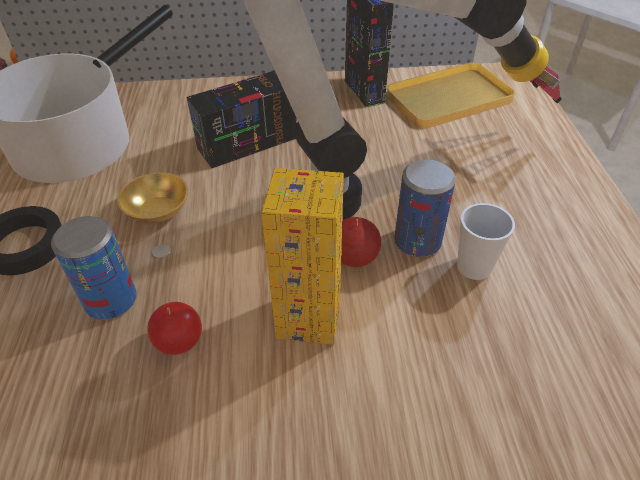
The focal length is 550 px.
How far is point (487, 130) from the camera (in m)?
0.960
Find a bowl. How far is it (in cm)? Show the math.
Pixel: (153, 197)
Edge pixels: (118, 197), (186, 197)
Span in the image = 186 - 118 = 68 px
True span ≈ 9.6 cm
Distance from the camera = focal length · true span / span in the image = 550 · 9.6 / 68 = 77.6 cm
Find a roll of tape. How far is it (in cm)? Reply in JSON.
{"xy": [35, 252], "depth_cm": 73.7}
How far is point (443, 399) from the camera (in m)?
0.611
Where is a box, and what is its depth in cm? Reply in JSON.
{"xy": [368, 49], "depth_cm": 93.3}
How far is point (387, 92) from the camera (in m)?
1.027
